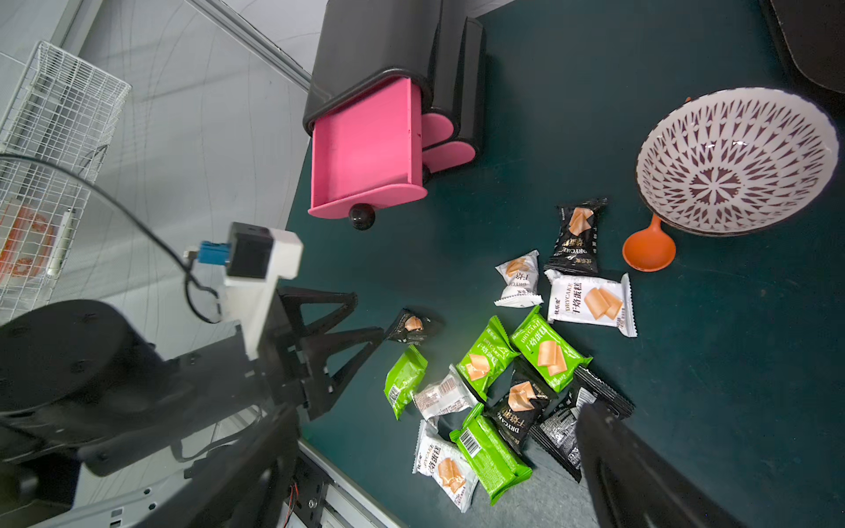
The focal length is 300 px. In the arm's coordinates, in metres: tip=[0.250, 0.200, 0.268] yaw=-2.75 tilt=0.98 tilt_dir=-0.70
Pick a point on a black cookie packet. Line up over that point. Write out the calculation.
Black cookie packet: at (573, 259)
Going straight down, the gripper lands at: (578, 397)
Offset right in the image ≈ 0.017 m
Offset up in the image ≈ 0.131 m
Image right, in the arm's axes = (cos(yaw), sin(yaw)) = (cos(-2.75), sin(-2.75)) = (-0.924, -0.382)
Image up, in the arm's axes = (-sin(yaw), cos(yaw)) = (0.382, -0.924)
Move = offset right * image right + offset up * image up = 0.017 * (-0.924, -0.382) + 0.131 * (0.382, -0.924) = (0.034, -0.128) m
Target = tip + move = (0.250, 0.200) + (0.034, -0.128) = (0.284, 0.072) m
Distance to move = sqrt(0.034^2 + (-0.128)^2) = 0.132 m
Lined up already (within 0.02 m)? 0.132 >= 0.02, so no
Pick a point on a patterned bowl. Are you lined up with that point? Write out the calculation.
Patterned bowl: at (737, 158)
Going straight down, the gripper lands at: (578, 397)
Offset right in the image ≈ 0.159 m
Offset up in the image ≈ 0.184 m
Image right, in the arm's axes = (cos(yaw), sin(yaw)) = (cos(-2.75), sin(-2.75)) = (-0.924, -0.382)
Image up, in the arm's axes = (-sin(yaw), cos(yaw)) = (0.382, -0.924)
Move = offset right * image right + offset up * image up = 0.159 * (-0.924, -0.382) + 0.184 * (0.382, -0.924) = (-0.077, -0.231) m
Target = tip + move = (0.250, 0.200) + (-0.077, -0.231) = (0.173, -0.031) m
Distance to move = sqrt((-0.077)^2 + (-0.231)^2) = 0.243 m
Lined up (within 0.02 m)? 0.243 >= 0.02, so no
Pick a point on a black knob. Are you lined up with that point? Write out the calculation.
Black knob: at (362, 213)
Going straight down, the gripper lands at: (578, 397)
Offset right in the image ≈ -0.202 m
Offset up in the image ≈ 0.198 m
Image right, in the arm's axes = (cos(yaw), sin(yaw)) = (cos(-2.75), sin(-2.75)) = (-0.924, -0.382)
Image up, in the arm's axes = (-sin(yaw), cos(yaw)) = (0.382, -0.924)
Move = offset right * image right + offset up * image up = -0.202 * (-0.924, -0.382) + 0.198 * (0.382, -0.924) = (0.262, -0.106) m
Target = tip + move = (0.250, 0.200) + (0.262, -0.106) = (0.512, 0.094) m
Distance to move = sqrt(0.262^2 + (-0.106)^2) = 0.283 m
Lined up (within 0.02 m)? 0.283 >= 0.02, so no
